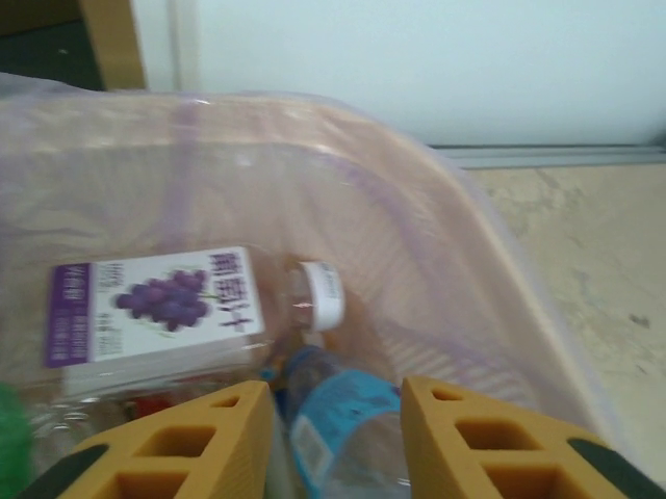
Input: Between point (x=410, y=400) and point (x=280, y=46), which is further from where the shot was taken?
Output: Point (x=280, y=46).
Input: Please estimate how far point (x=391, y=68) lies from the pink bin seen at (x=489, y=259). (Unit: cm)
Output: 46.7 cm.
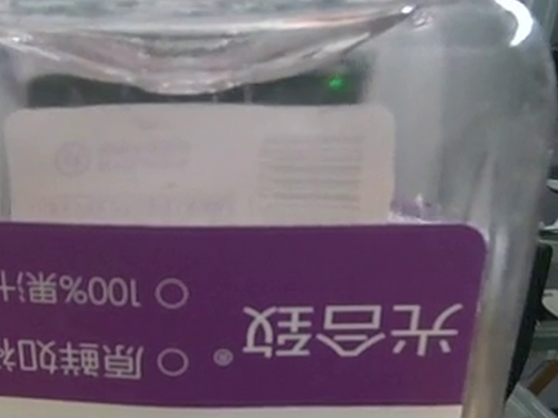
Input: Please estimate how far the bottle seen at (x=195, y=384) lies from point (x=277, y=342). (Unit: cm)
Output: 0.9 cm.
